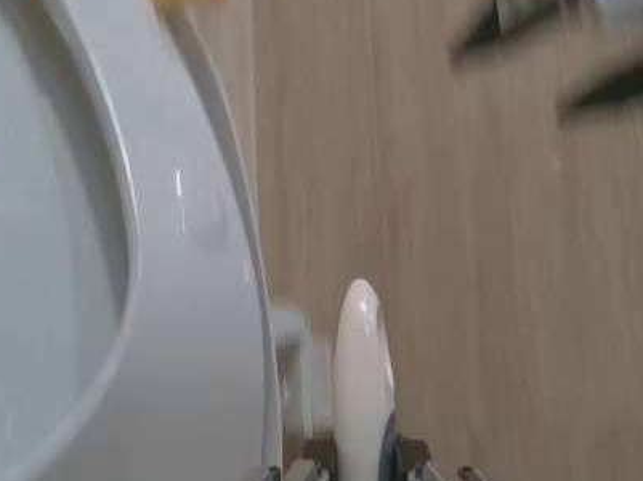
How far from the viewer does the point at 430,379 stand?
629 millimetres

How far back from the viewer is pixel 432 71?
67.3 centimetres

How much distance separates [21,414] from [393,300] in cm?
46.8

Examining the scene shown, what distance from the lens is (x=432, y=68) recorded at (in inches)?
26.51

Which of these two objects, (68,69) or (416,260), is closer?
(68,69)

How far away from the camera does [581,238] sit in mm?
518

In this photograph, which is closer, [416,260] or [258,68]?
[416,260]

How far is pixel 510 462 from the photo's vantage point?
54.5 centimetres

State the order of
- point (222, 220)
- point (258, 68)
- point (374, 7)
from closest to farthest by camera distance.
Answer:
point (222, 220) < point (374, 7) < point (258, 68)

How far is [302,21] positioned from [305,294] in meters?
0.335

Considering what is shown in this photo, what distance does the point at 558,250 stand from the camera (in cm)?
53.3

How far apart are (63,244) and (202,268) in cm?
9.7

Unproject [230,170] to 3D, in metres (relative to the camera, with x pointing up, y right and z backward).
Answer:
(0.037, -0.067, -0.383)

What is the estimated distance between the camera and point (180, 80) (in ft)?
1.282

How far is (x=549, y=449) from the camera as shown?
0.517 meters

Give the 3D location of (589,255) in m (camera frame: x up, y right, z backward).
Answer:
(-0.012, 0.267, -0.510)

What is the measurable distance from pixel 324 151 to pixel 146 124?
1.544ft
